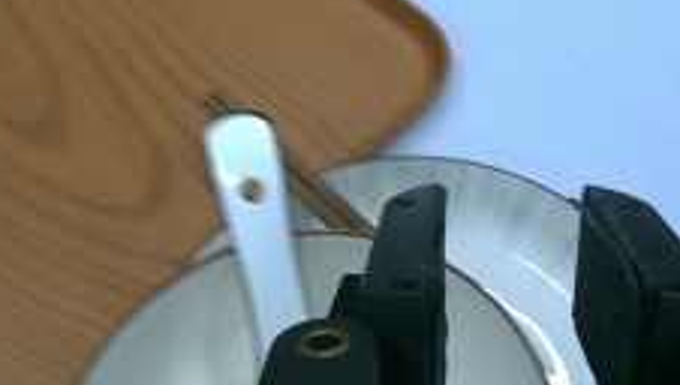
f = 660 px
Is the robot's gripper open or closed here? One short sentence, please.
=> The gripper is open.
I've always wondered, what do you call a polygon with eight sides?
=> An octagon
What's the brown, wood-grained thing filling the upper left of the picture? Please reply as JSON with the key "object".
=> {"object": "wooden tray"}
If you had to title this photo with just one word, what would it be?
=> Tableware
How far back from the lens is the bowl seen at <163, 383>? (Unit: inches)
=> 6.7
